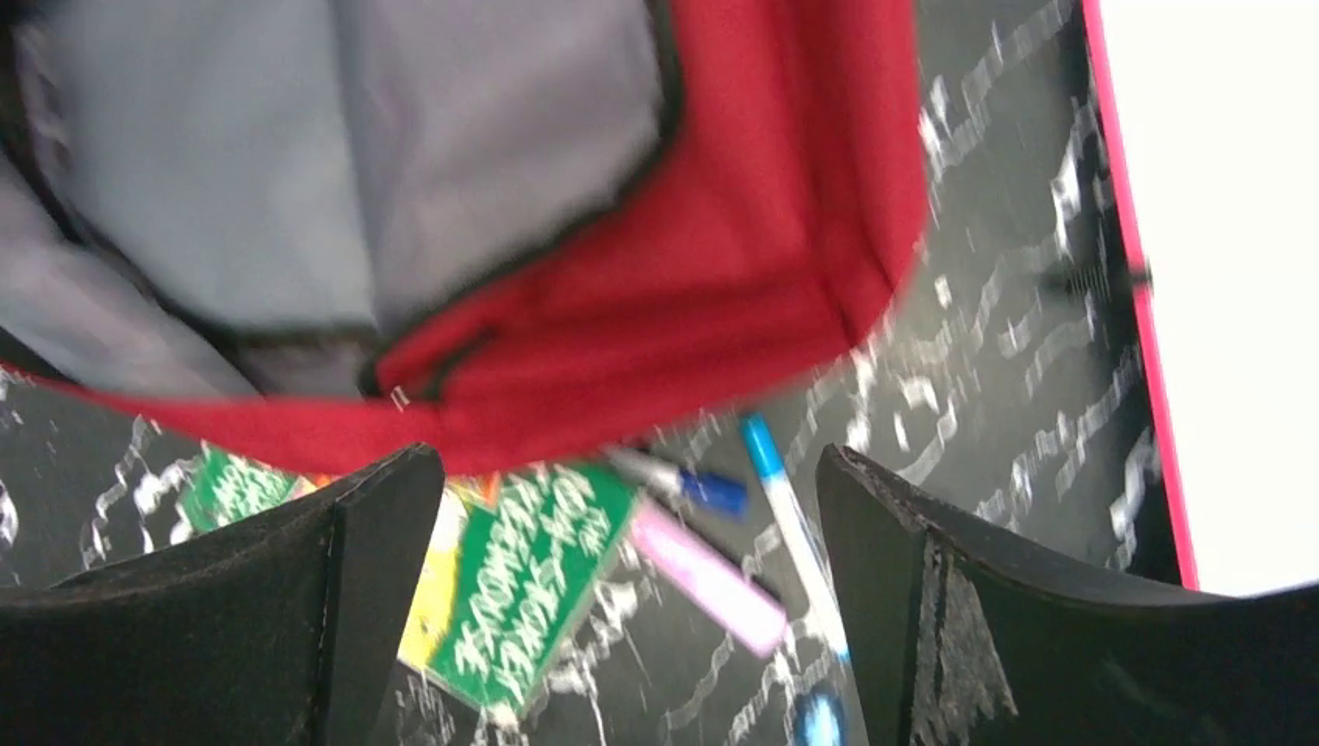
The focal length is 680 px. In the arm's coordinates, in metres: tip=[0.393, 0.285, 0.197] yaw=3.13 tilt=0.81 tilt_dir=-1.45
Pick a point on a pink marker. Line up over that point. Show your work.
Pink marker: at (708, 575)
Spot straight below the gripper: (676, 405)
Offset right in the image ~ 0.009 m
Offset up in the image ~ -0.087 m
Image right, in the arm's axes = (cos(yaw), sin(yaw)) = (cos(3.13), sin(3.13)) = (-1.000, 0.012)
Image up, in the arm's axes = (-sin(yaw), cos(yaw)) = (-0.012, -1.000)
Move = offset right * image right + offset up * image up = 0.009 * (-1.000, 0.012) + (-0.087) * (-0.012, -1.000) = (-0.008, 0.087) m
Target = tip + move = (0.393, 0.285) + (-0.008, 0.087) = (0.385, 0.372) m
Distance to move = sqrt((-0.008)**2 + 0.087**2) = 0.087 m
Lined up before the move (within 0.02 m)? 0.087 >= 0.02, so no
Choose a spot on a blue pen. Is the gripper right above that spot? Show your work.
Blue pen: at (786, 513)
Spot straight below the gripper: (676, 405)
Offset right in the image ~ 0.046 m
Offset up in the image ~ -0.057 m
Image right, in the arm's axes = (cos(yaw), sin(yaw)) = (cos(3.13), sin(3.13)) = (-1.000, 0.012)
Image up, in the arm's axes = (-sin(yaw), cos(yaw)) = (-0.012, -1.000)
Move = offset right * image right + offset up * image up = 0.046 * (-1.000, 0.012) + (-0.057) * (-0.012, -1.000) = (-0.045, 0.058) m
Target = tip + move = (0.393, 0.285) + (-0.045, 0.058) = (0.348, 0.343) m
Distance to move = sqrt((-0.045)**2 + 0.058**2) = 0.073 m
Lined up (within 0.02 m)? 0.073 >= 0.02, so no
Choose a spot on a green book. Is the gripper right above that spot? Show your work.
Green book: at (529, 575)
Spot straight below the gripper: (676, 405)
Offset right in the image ~ -0.072 m
Offset up in the image ~ -0.083 m
Image right, in the arm's axes = (cos(yaw), sin(yaw)) = (cos(3.13), sin(3.13)) = (-1.000, 0.012)
Image up, in the arm's axes = (-sin(yaw), cos(yaw)) = (-0.012, -1.000)
Move = offset right * image right + offset up * image up = -0.072 * (-1.000, 0.012) + (-0.083) * (-0.012, -1.000) = (0.073, 0.082) m
Target = tip + move = (0.393, 0.285) + (0.073, 0.082) = (0.466, 0.367) m
Distance to move = sqrt(0.073**2 + 0.082**2) = 0.110 m
Lined up (within 0.02 m)? 0.110 >= 0.02, so no
